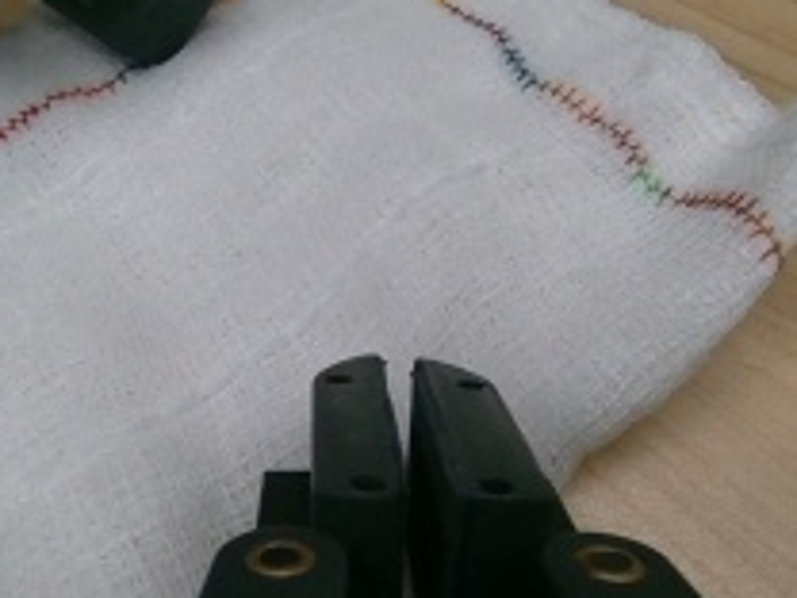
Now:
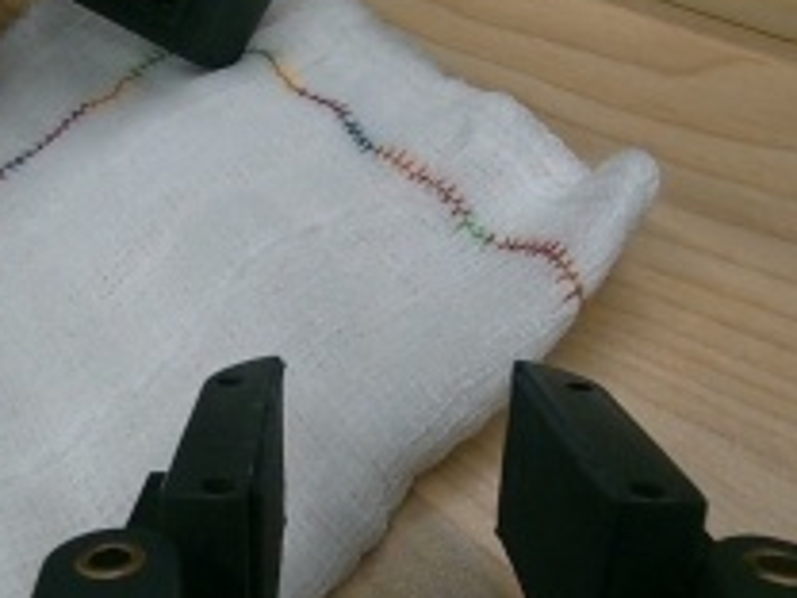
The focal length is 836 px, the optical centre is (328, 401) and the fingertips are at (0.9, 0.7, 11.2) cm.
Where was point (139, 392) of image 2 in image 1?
[291, 339]
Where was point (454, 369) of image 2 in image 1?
[632, 342]
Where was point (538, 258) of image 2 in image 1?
[721, 213]
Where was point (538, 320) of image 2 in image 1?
[728, 283]
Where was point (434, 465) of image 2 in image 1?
[609, 444]
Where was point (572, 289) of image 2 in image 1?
[769, 246]
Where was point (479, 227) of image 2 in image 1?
[655, 179]
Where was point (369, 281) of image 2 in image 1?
[536, 235]
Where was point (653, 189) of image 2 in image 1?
out of view
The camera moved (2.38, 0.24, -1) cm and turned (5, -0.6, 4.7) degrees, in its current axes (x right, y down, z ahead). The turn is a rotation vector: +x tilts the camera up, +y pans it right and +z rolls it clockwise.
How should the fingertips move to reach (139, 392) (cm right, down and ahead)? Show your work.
In image 1: (291, 339)
Lens distortion: small
Corrected for the turn = (291, 339) rotated by (-5, 0.6, -4.7) degrees = (298, 415)
Parallax in x = 298 - 139 = 159 px
Pixels from centre = 298 - 328 = -30 px
Depth = (focal length * move right - pixels from centre * move ahead) / parallax = (836 * 2.38 - (-30) * (-1)) / 159 = (1989.68 - 30) / 159 = 1959.68 / 159 = 12.3 cm
Right of the camera = (x - centre x) * depth / focal length = (139 - 328) * 12.3 / 836 = -2.8 cm
Down from the camera = (y - centre y) * depth / focal length = (392 - 401) * 12.3 / 836 = -0.1 cm
Offset = (right, down, depth) - fingertips = (-2.8, -0.1, 12.3) - (0.9, 0.7, 11.2) = (-3.7, -0.8, 1.1) cm
Between the fingers? maybe
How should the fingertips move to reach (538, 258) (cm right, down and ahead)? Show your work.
In image 1: (721, 213)
Lens distortion: small
Corrected for the turn = (721, 213) rotated by (-5, 0.6, -4.7) degrees = (711, 256)
Parallax in x = 711 - 538 = 173 px
Pixels from centre = 711 - 328 = 383 px
Depth = (focal length * move right - pixels from centre * move ahead) / parallax = (836 * 2.38 - 383 * (-1)) / 173 = (1989.68 - (-383)) / 173 = 2372.68 / 173 = 13.7 cm
Right of the camera = (x - centre x) * depth / focal length = (538 - 328) * 13.7 / 836 = 3.4 cm
Down from the camera = (y - centre y) * depth / focal length = (258 - 401) * 13.7 / 836 = -2.3 cm
Offset = (right, down, depth) - fingertips = (3.4, -2.3, 13.7) - (0.9, 0.7, 11.2) = (2.5, -3.0, 2.5) cm
Between the fingers? no
